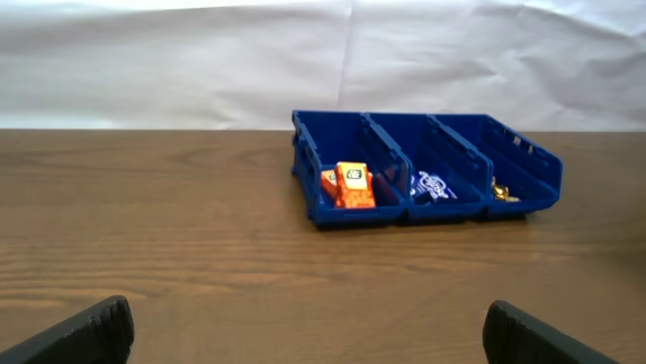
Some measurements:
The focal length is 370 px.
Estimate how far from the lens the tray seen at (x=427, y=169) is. 523 mm
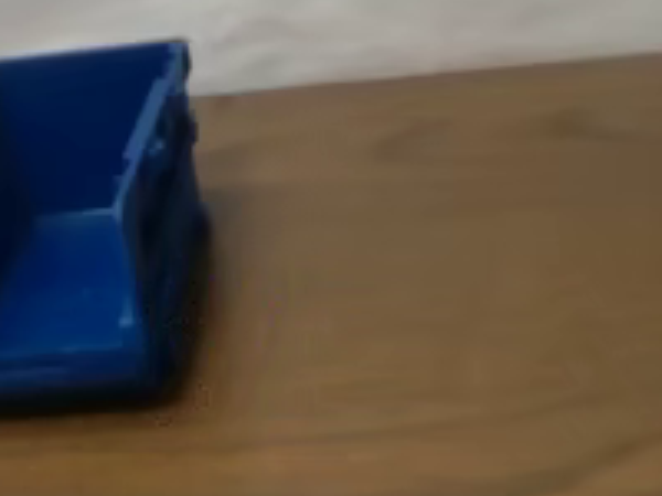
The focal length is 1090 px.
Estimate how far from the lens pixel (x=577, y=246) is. 450 mm
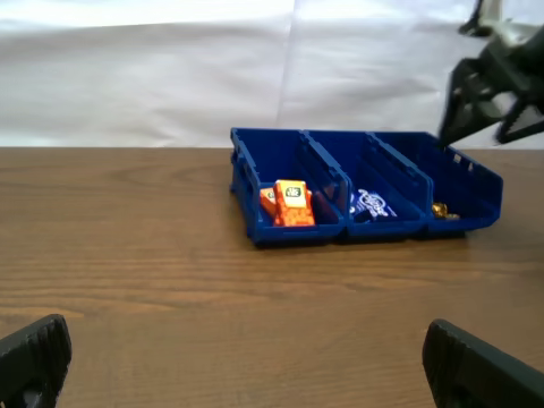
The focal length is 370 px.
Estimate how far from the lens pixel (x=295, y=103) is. 618 mm
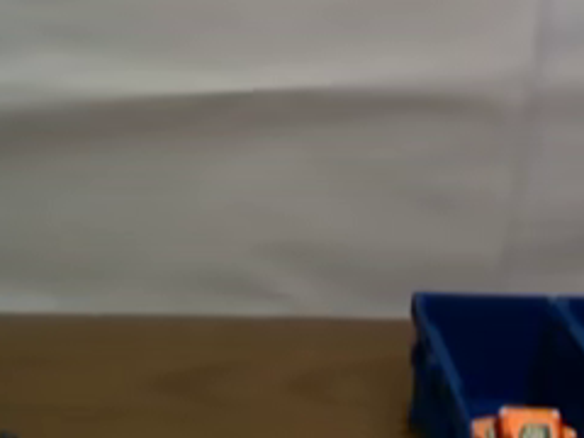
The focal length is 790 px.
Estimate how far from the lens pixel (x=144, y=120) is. 603 mm
